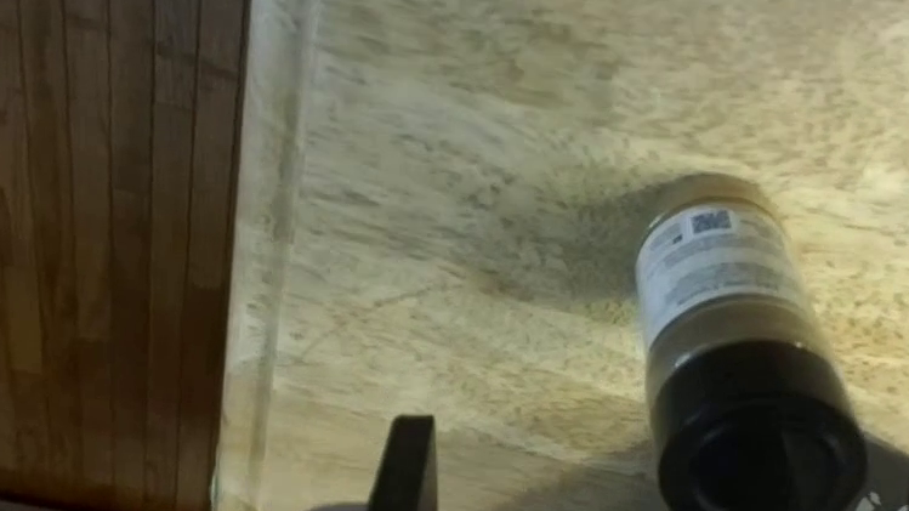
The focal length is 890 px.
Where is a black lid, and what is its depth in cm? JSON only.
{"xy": [761, 447], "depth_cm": 18.1}
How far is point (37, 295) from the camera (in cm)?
133.2
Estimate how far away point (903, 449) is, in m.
0.309
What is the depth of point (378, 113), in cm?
24.9
